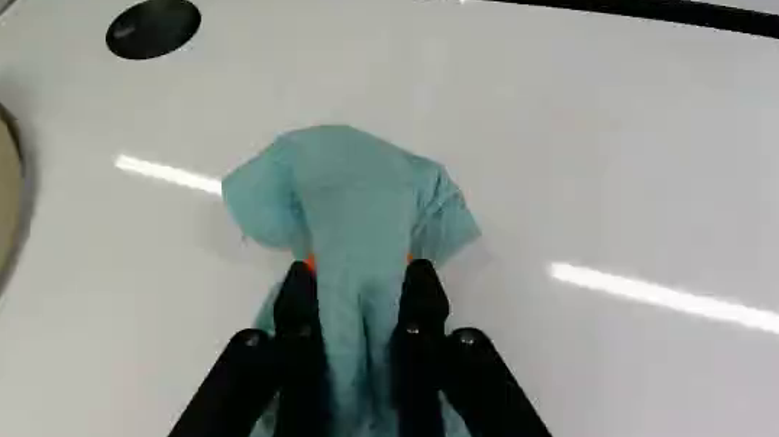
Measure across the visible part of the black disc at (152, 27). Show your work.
Real size ≈ 8.9 cm
Edge pixels: (105, 44), (200, 12)
Size in pixels = √((200 - 105)² + (44 - 12)²) = 100 px
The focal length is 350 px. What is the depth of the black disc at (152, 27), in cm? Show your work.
Distance = focal length · real size / size in pixels = 350 · 8.9 / 100 = 31.1 cm
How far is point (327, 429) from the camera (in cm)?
12.2
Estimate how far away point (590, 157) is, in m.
0.23
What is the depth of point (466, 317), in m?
0.19
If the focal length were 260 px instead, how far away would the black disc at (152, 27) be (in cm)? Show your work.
Distance = focal length · real size / size in pixels = 260 · 8.9 / 100 = 23.1 cm
